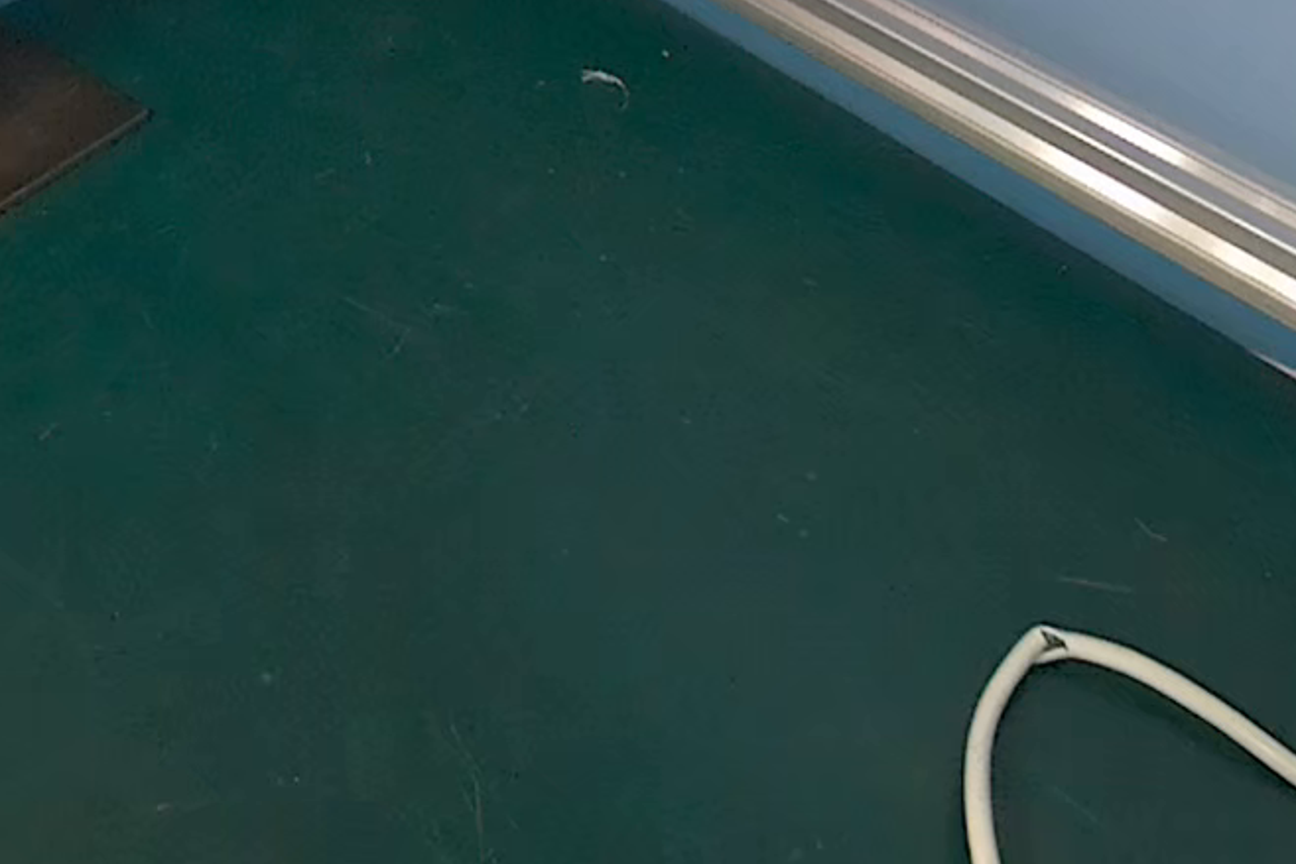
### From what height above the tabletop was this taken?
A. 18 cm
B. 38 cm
B

